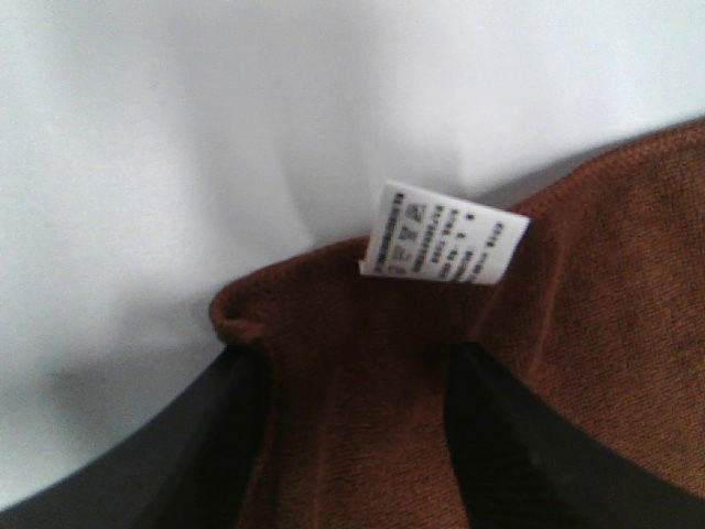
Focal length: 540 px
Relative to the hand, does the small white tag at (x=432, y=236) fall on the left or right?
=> Right
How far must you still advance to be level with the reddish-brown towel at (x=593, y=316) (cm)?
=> 1.8 cm
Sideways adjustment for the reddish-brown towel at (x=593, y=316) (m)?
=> 0.061 m right
